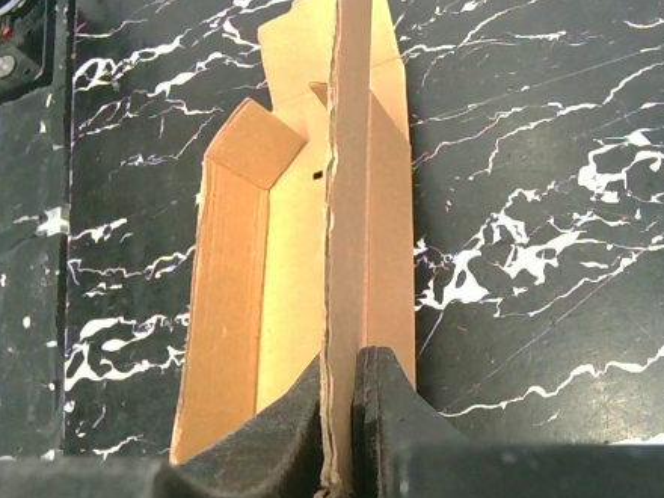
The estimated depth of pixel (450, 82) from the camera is 13.3 in.
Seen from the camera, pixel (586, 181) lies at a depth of 11.2 in.
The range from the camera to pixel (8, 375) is 14.9 in.
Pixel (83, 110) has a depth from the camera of 17.4 in.
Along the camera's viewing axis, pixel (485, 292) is 11.2 in out.
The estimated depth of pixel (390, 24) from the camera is 14.5 in.
